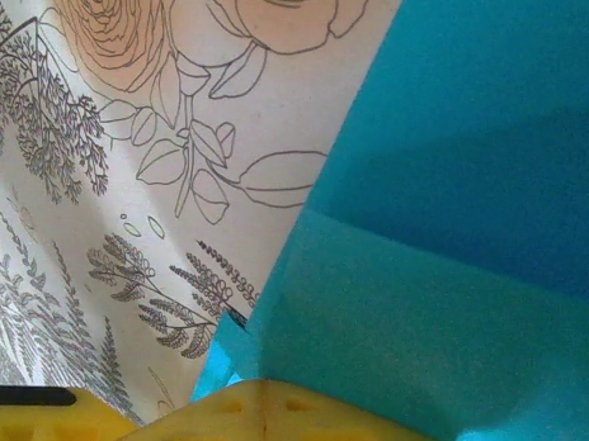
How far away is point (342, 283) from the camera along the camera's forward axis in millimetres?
70

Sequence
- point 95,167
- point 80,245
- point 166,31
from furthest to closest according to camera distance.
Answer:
1. point 80,245
2. point 95,167
3. point 166,31

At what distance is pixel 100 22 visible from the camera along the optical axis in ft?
0.286

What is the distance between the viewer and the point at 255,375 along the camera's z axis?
0.092 meters

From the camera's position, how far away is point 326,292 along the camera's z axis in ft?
0.239

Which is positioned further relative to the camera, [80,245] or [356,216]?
[80,245]

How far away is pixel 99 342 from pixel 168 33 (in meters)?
0.102

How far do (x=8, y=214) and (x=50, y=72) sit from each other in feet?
0.242

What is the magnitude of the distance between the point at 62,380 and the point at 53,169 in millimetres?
102

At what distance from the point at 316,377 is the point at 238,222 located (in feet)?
0.093

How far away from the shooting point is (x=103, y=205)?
0.111 meters

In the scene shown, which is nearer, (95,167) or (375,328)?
(375,328)

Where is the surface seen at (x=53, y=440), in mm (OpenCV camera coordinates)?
(-55, 50, 108)

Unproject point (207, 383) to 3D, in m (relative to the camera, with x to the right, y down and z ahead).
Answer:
(-0.019, 0.035, 0.107)

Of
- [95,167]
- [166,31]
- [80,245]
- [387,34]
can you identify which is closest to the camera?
[387,34]

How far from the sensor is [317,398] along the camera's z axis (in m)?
0.081

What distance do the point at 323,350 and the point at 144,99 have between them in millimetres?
53

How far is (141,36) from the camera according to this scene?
8.1cm

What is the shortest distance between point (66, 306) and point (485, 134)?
141 mm

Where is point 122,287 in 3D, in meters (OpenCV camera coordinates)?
(-0.043, 0.017, 0.120)

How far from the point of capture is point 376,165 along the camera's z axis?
0.060 meters

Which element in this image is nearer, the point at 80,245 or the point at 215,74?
the point at 215,74

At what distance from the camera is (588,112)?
0.044 meters
